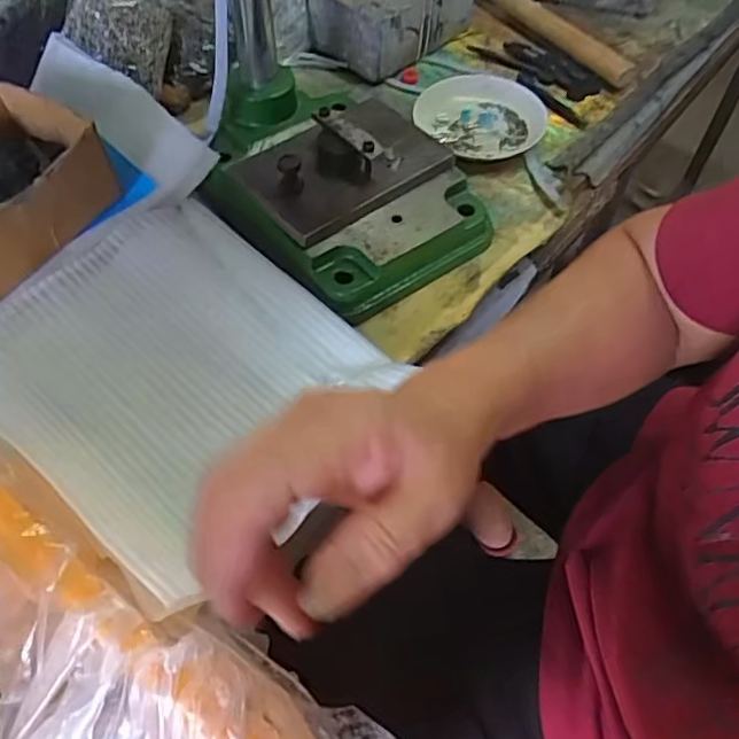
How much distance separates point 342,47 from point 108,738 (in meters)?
0.588

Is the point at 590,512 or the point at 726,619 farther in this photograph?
the point at 590,512

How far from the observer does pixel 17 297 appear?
49.5 centimetres

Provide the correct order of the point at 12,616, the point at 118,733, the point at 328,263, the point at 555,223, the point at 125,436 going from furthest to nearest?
the point at 555,223 → the point at 328,263 → the point at 125,436 → the point at 12,616 → the point at 118,733

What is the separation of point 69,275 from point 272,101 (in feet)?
0.697

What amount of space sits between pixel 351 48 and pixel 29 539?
509 millimetres

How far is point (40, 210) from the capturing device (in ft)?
1.566

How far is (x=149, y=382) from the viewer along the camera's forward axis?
46.3cm

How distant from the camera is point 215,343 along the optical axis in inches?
18.97

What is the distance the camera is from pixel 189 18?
624mm

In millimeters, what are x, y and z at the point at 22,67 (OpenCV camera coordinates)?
(-302, -263, 594)

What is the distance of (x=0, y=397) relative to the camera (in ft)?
1.441

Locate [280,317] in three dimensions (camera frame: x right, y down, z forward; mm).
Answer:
(-63, -37, 482)

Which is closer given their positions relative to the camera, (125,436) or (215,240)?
(125,436)

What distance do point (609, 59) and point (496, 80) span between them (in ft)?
0.366

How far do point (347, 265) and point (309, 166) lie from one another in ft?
0.269

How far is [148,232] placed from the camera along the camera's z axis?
0.521 meters

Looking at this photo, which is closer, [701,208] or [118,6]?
[701,208]

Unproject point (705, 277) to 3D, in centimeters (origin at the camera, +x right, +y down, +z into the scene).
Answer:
(15.3, -4.2, 31.1)

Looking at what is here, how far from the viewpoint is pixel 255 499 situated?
0.632ft

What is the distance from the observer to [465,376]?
272 mm

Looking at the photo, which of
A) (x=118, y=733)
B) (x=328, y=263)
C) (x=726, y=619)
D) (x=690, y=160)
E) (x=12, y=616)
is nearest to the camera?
(x=726, y=619)

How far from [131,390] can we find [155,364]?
2.5 cm
